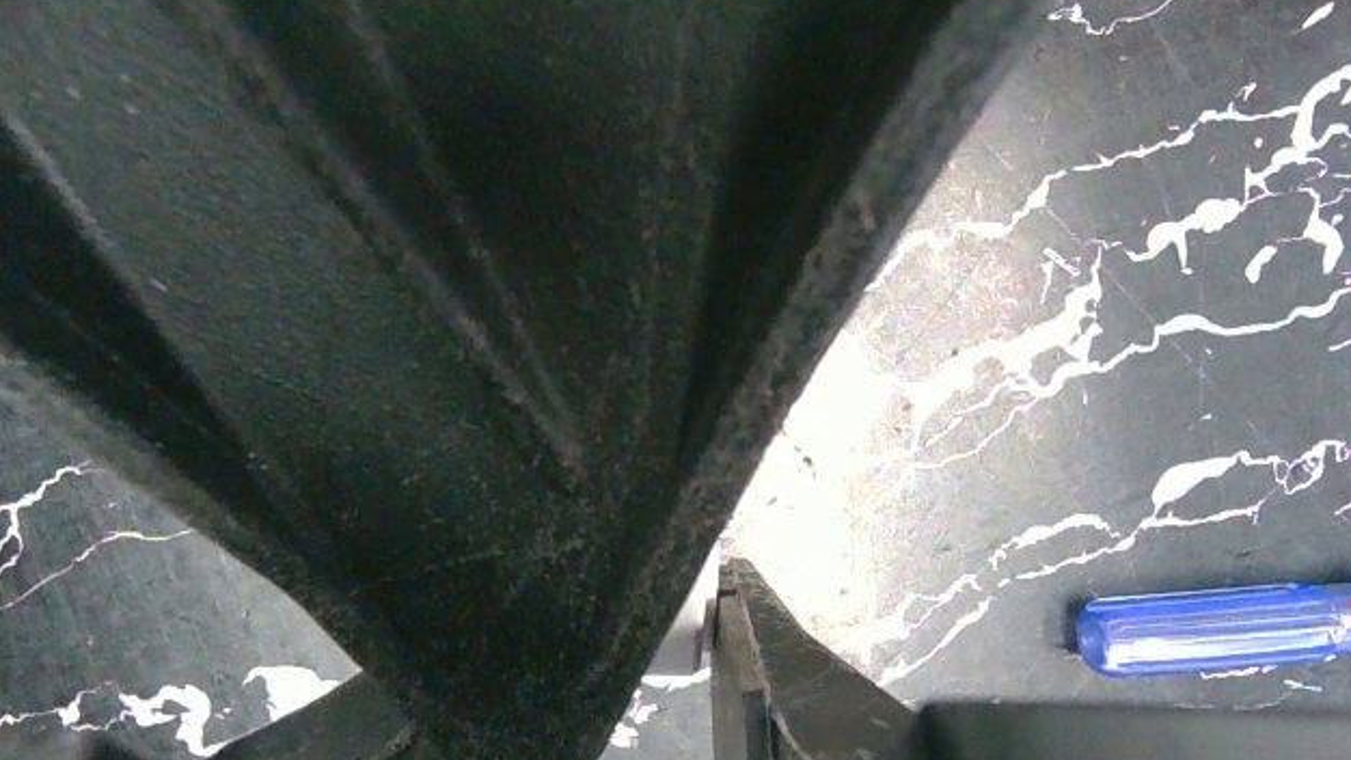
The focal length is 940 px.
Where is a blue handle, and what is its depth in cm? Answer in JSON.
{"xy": [1216, 629], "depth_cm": 25.8}
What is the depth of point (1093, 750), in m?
0.033
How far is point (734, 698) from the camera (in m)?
0.090
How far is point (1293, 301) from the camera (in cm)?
26.7
